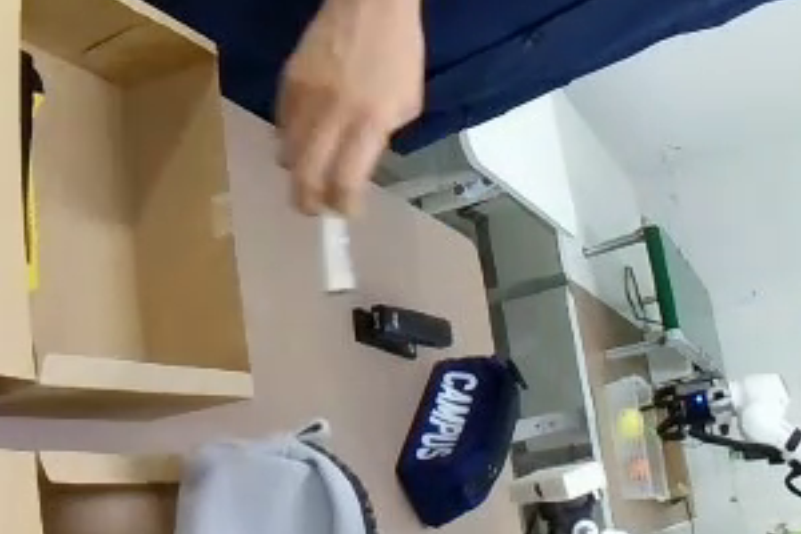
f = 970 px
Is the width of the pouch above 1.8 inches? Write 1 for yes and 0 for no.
1
